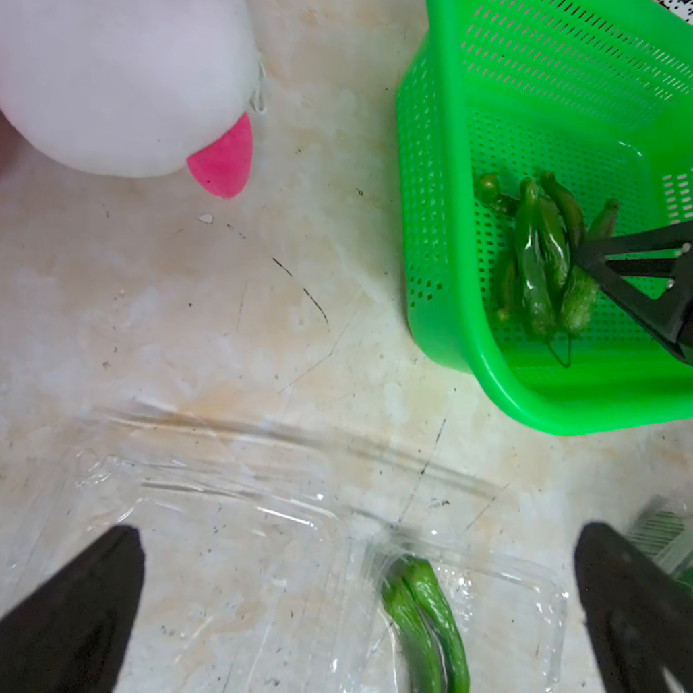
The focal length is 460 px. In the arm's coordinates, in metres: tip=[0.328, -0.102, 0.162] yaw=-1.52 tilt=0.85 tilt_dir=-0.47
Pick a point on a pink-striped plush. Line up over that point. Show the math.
Pink-striped plush: at (94, 32)
Going straight down, the gripper lands at: (203, 470)
Error right in the picture ~ -0.065 m
Error up in the picture ~ 0.147 m
Picture right, in the arm's axes = (cos(yaw), sin(yaw)) = (cos(-1.52), sin(-1.52)) = (0.051, -0.999)
Picture up, in the arm's axes = (-sin(yaw), cos(yaw)) = (0.999, 0.051)
Move = error right * picture right + error up * picture up = -0.065 * (0.051, -0.999) + 0.147 * (0.999, 0.051) = (0.144, 0.072) m
New position = tip + move = (0.328, -0.102) + (0.144, 0.072) = (0.472, -0.030) m
Distance to move = sqrt(0.144**2 + 0.072**2) = 0.161 m
Lined up before moving (within 0.02 m)? 0.161 >= 0.02, so no
